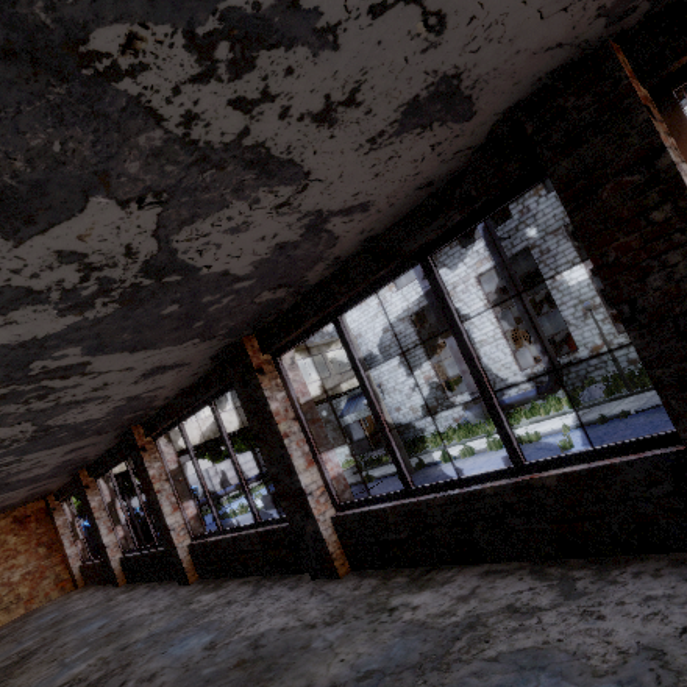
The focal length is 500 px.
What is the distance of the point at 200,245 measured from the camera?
339 centimetres

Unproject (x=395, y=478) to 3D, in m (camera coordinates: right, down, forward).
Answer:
(2.01, 5.46, 19.89)

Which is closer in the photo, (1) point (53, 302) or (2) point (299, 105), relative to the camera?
(2) point (299, 105)

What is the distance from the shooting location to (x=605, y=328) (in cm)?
2221

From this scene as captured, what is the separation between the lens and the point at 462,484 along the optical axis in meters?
4.84

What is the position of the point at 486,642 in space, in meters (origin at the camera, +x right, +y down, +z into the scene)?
(0.95, 2.02, 3.33)

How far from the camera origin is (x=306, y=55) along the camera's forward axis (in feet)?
7.18

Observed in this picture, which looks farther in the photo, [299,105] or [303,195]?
[303,195]

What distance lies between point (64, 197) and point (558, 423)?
17853 millimetres

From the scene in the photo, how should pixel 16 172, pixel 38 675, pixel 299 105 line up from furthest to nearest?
pixel 38 675 > pixel 299 105 > pixel 16 172

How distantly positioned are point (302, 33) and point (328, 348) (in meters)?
27.7

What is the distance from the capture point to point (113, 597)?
10.8 metres

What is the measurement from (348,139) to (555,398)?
2136 cm

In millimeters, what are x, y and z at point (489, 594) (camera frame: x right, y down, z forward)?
(1163, 2037, 4026)

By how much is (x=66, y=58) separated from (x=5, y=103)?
0.28 metres

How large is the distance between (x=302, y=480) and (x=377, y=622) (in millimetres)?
2087

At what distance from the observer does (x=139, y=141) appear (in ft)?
7.17

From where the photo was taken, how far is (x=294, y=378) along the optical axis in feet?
21.6

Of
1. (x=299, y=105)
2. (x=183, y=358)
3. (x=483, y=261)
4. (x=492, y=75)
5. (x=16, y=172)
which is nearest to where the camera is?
(x=16, y=172)

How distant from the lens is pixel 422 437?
91.9ft

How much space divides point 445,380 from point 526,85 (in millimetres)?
25292

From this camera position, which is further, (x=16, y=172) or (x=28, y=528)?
(x=28, y=528)

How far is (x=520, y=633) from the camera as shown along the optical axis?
3.30 m
